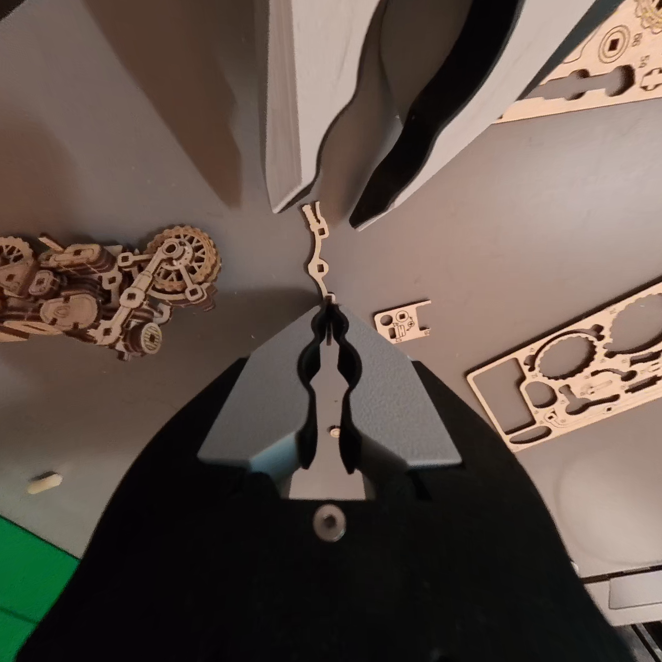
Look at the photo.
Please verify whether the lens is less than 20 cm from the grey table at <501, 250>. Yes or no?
yes
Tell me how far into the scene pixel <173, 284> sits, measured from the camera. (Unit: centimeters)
about 12.4 cm
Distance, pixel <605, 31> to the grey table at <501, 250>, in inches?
about 3.2 in
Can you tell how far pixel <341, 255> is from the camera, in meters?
about 0.145 m
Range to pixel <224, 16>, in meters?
about 0.103 m
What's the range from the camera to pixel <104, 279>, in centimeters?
about 12.4 cm
